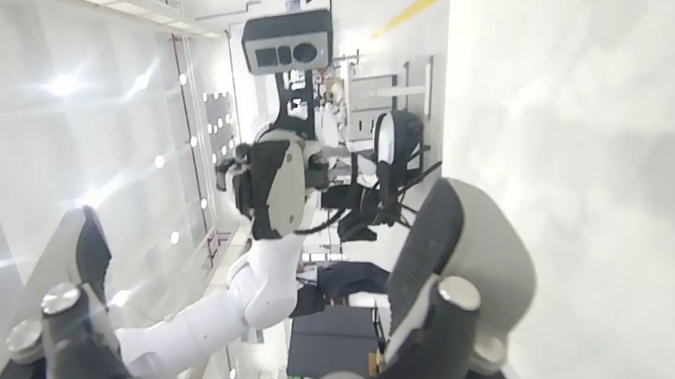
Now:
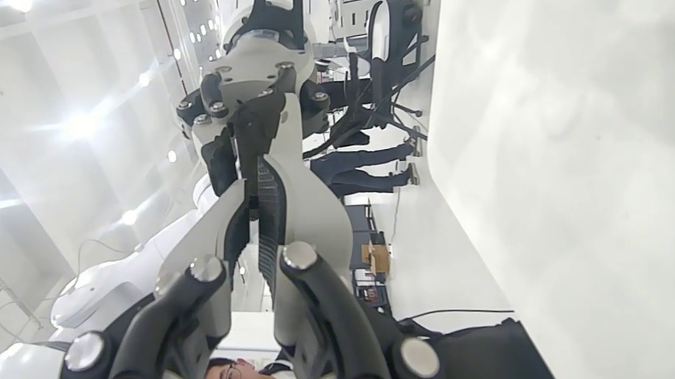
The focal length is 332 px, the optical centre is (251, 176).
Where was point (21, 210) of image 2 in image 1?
[11, 281]
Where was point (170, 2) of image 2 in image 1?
[194, 98]
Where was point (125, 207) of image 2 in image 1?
[118, 287]
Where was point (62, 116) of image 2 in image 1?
[76, 188]
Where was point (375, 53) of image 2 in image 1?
[381, 156]
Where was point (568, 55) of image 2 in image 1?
[551, 168]
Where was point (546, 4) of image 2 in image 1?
[530, 132]
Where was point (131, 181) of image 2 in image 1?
[130, 259]
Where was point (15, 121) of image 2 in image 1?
[31, 189]
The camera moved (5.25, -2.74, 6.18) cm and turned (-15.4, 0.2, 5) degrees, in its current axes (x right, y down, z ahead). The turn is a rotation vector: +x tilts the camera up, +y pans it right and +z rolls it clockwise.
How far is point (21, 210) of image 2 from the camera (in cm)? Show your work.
Same point in image 1: (11, 281)
Lens distortion: small
Corrected for the turn = (11, 281) rotated by (15.4, -0.2, -5) degrees = (28, 208)
Shift in x = 28 − 21 = 7 px, too small to triangulate
Depth ≈ 416.2 cm
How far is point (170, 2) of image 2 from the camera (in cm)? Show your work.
Same point in image 1: (194, 98)
Lens distortion: small
Corrected for the turn = (194, 98) rotated by (15.4, -0.2, -5) degrees = (175, 1)
Shift in x = 175 − 170 = 5 px, too small to triangulate
Depth ≈ 616.5 cm
